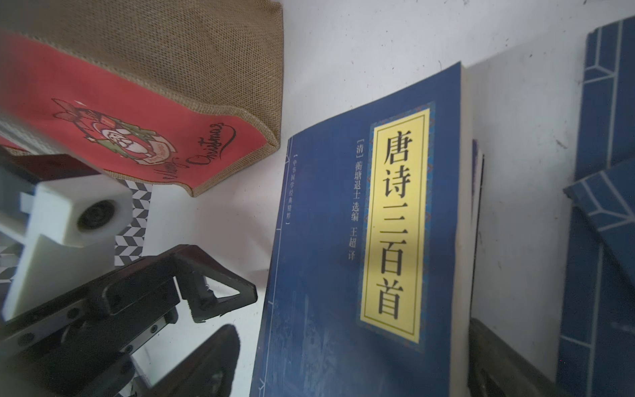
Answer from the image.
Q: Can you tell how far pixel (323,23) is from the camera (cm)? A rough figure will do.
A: 23 cm
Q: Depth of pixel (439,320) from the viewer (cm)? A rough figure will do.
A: 7 cm
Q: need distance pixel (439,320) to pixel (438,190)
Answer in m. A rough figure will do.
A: 0.04 m
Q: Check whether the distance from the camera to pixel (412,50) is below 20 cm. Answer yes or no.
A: Yes
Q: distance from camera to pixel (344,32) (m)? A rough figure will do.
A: 0.21 m
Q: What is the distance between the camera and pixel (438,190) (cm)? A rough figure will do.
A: 8 cm
